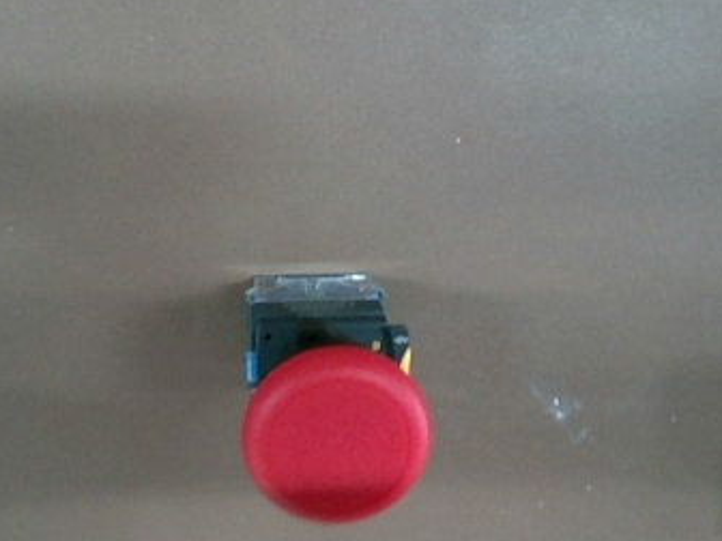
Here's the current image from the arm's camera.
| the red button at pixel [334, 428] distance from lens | 16.8 cm |
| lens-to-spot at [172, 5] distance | 21.3 cm |
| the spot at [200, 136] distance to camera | 22.3 cm |
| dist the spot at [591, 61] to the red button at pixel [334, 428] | 12.8 cm |
